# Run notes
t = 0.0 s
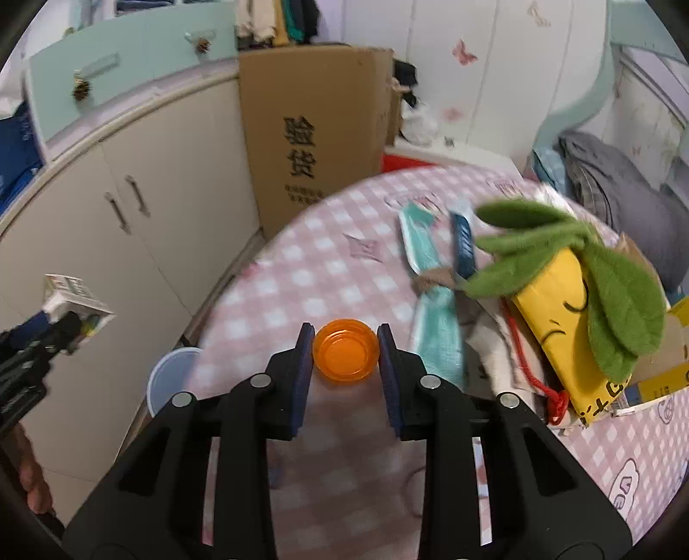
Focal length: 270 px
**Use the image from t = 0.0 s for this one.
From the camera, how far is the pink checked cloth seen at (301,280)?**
16.7 cm

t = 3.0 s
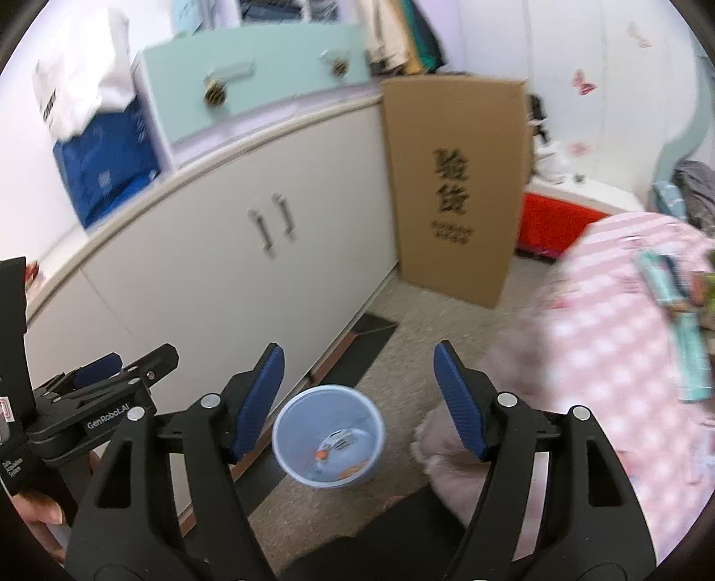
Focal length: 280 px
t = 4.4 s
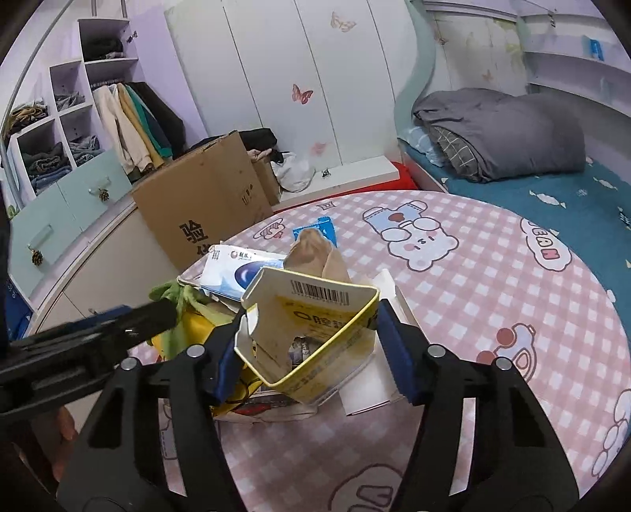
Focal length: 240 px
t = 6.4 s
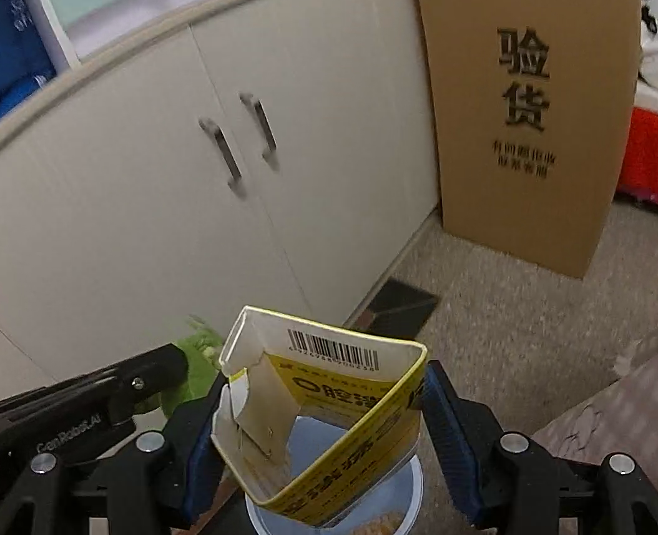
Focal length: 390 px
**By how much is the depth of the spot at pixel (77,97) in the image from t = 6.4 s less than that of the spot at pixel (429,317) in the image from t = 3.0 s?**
73.4 cm

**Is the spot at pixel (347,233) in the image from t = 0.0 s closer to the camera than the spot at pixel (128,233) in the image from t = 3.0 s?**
Yes

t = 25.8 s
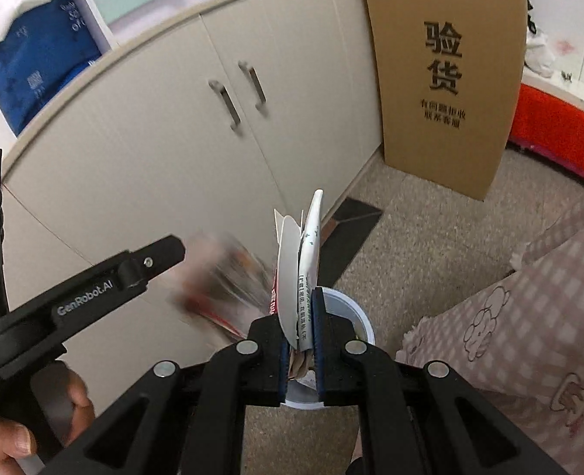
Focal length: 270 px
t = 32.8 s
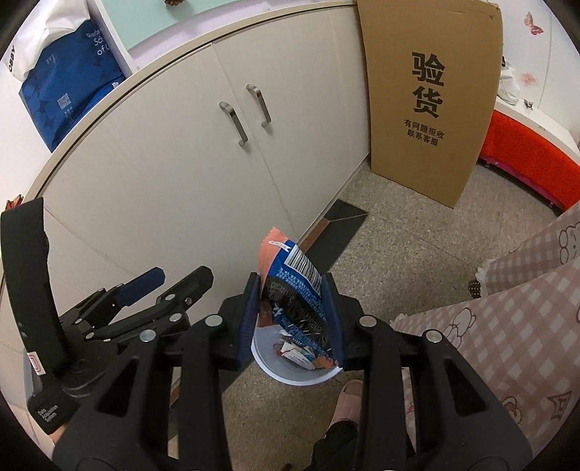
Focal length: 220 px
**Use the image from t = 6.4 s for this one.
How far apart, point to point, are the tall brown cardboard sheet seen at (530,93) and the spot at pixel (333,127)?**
40.3 cm

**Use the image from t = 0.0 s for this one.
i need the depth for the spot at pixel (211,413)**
6.5 cm

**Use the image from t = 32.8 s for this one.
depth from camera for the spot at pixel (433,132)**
60.5 cm

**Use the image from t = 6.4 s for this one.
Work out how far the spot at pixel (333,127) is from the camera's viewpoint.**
61.2 cm

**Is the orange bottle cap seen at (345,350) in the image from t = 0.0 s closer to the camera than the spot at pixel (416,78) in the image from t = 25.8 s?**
Yes

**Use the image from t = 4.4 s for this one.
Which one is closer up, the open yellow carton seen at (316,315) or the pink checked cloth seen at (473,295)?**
The open yellow carton

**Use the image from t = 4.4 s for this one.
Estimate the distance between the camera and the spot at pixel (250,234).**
36.7 cm

